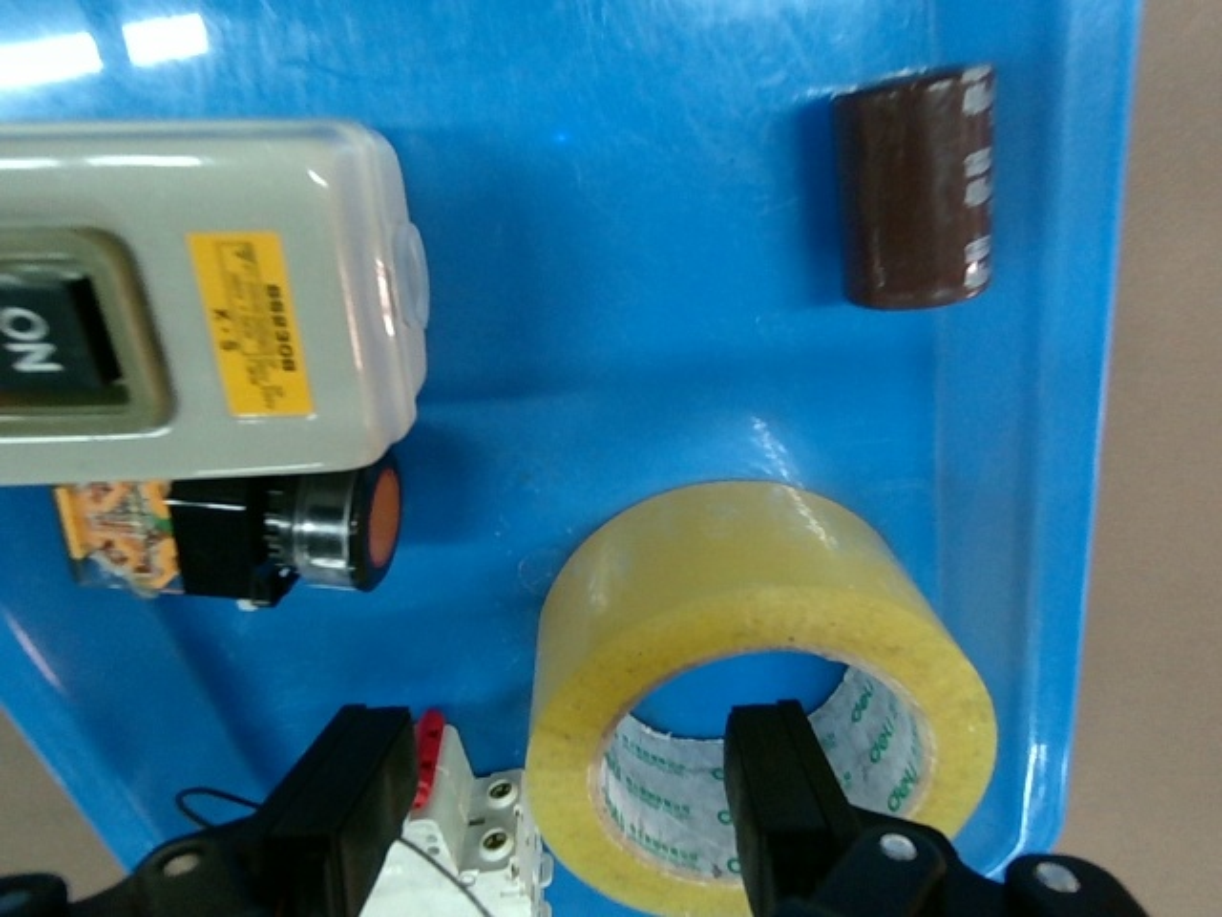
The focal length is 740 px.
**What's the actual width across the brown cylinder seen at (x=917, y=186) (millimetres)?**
about 28 millimeters

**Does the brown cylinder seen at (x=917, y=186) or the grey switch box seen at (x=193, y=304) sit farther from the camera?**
the brown cylinder

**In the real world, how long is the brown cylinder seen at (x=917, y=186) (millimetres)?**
about 43 millimeters

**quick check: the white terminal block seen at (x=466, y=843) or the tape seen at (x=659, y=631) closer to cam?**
the tape

